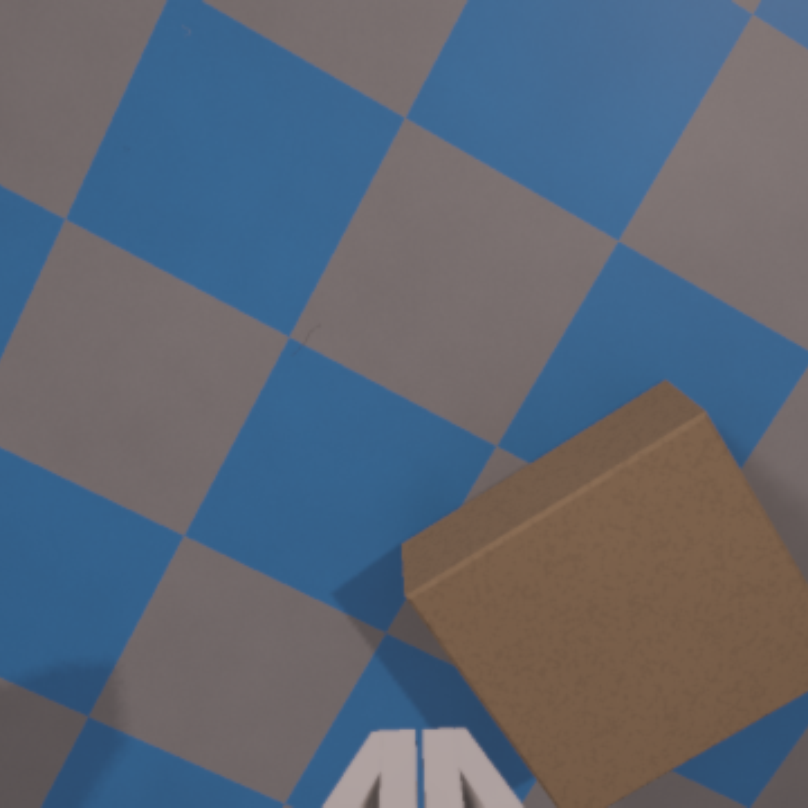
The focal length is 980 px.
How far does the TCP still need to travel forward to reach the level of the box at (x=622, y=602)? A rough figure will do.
Roughly 0.07 m.
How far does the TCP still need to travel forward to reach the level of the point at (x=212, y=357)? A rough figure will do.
Roughly 0.09 m.
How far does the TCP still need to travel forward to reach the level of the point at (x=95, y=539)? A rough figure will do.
Roughly 0.09 m.
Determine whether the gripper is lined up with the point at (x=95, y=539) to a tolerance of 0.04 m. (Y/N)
N
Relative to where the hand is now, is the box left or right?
The answer is right.
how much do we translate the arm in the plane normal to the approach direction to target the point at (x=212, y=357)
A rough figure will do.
Shift 0.04 m to the left and 0.03 m up.
